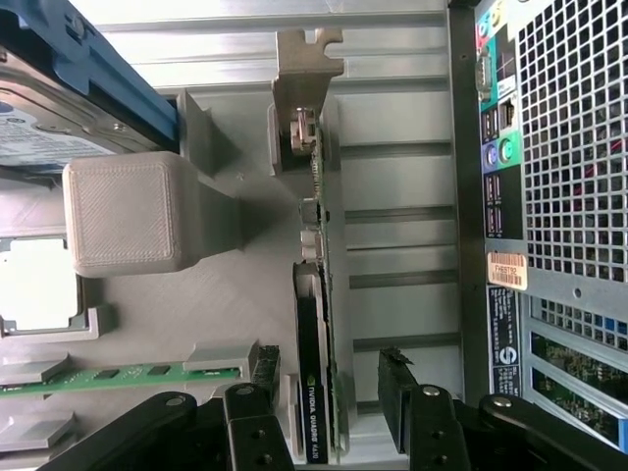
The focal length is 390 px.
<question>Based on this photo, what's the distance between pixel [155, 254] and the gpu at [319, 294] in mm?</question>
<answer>80 mm</answer>
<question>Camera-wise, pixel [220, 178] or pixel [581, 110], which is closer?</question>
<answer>Pixel [581, 110]</answer>
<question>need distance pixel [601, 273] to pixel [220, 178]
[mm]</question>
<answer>191 mm</answer>
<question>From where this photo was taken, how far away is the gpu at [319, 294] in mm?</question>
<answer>157 mm</answer>
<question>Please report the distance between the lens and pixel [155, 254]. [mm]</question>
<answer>90 mm</answer>
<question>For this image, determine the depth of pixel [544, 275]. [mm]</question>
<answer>172 mm</answer>
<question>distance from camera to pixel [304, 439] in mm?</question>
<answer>162 mm</answer>
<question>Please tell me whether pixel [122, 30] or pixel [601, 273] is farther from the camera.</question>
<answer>Pixel [122, 30]</answer>
